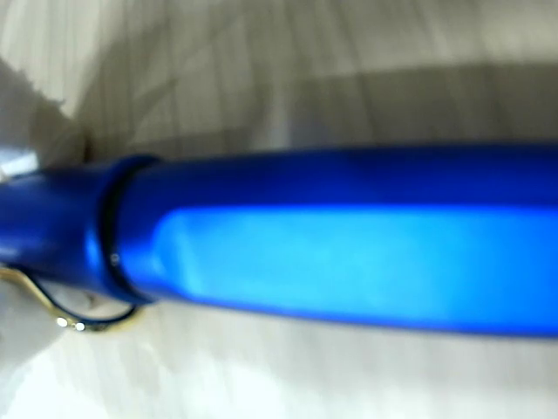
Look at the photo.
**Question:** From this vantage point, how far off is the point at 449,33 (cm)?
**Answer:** 8.9

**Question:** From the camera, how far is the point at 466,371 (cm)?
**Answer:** 8.6

